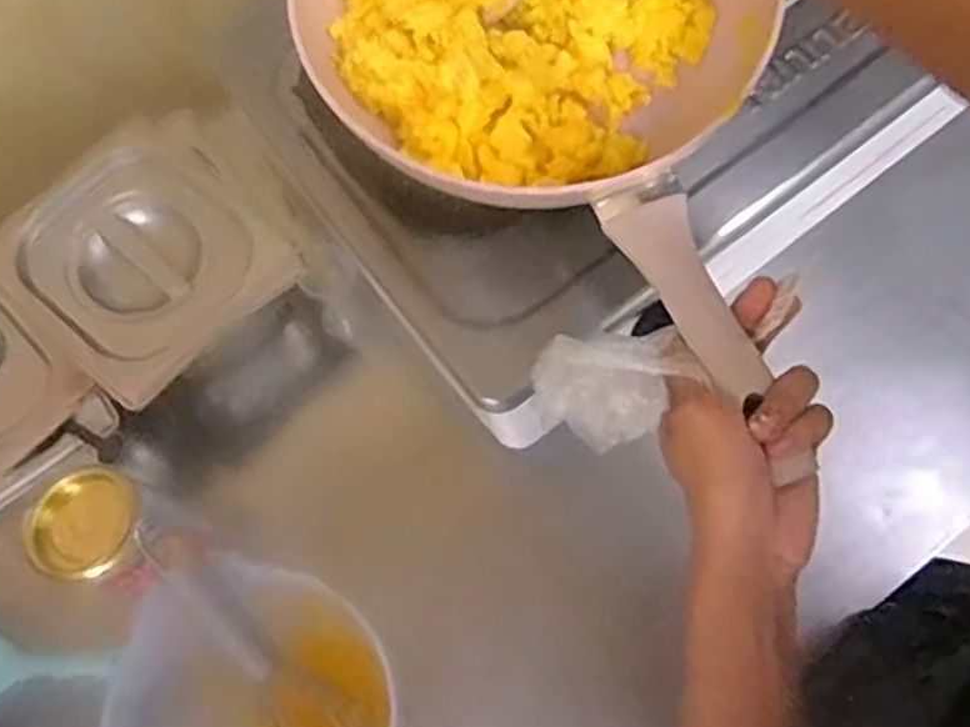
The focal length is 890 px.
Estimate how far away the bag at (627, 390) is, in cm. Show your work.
Endpoints: (531, 377), (704, 377)
Physical span ~ 9.3 cm
Span in the image = 704 - 531 = 173 px
Distance from the camera = focal length * physical span / span in the image = 890 * 9.3 / 173 = 47.8 cm
